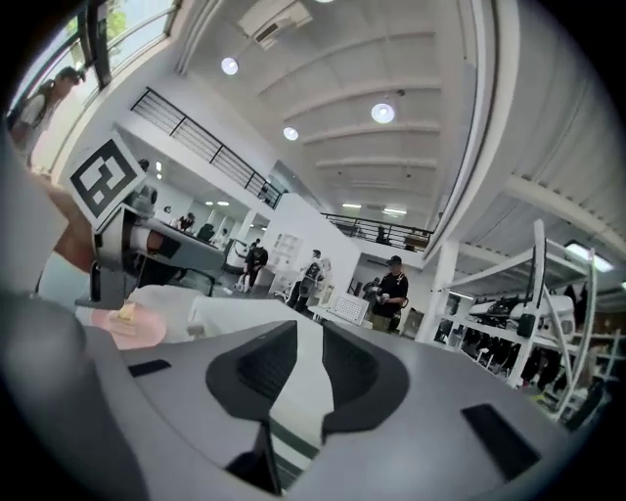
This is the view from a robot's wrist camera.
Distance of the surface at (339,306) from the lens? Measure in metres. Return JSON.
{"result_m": 1.538}
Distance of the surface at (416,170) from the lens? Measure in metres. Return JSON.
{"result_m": 3.845}
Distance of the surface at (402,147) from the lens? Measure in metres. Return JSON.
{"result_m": 3.443}
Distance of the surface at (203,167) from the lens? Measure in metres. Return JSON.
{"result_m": 3.242}
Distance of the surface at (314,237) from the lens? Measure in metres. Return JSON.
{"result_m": 3.995}
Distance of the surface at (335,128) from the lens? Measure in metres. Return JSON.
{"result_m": 3.973}
